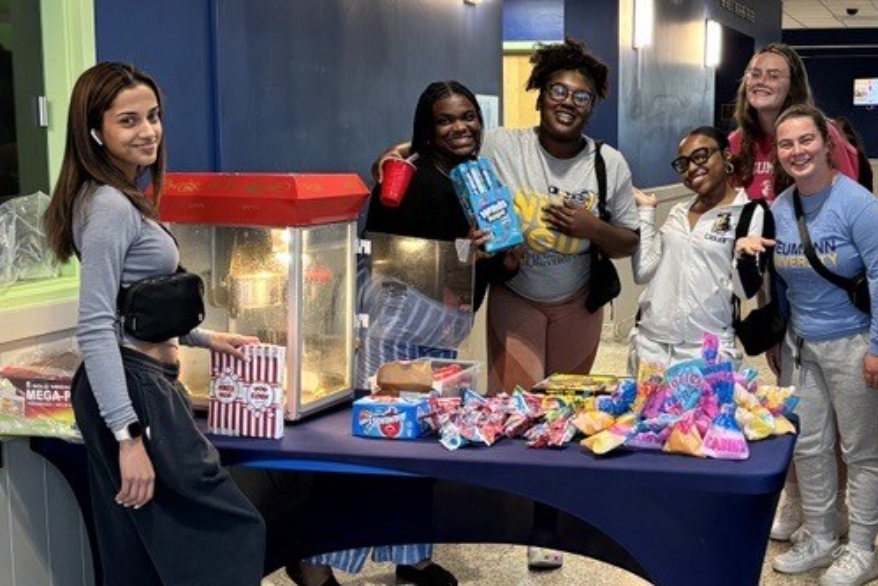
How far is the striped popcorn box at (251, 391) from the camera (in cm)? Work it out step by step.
Edges: (248, 344), (247, 439)
True size ≈ 21.0 cm
Apparent size = √((248 − 247)² + (439 − 344)²) = 95 px
Focal length ≈ 1310 px
Distance = focal length × true size ÷ apparent size = 1310 × 21.0 ÷ 95 = 289.6 cm
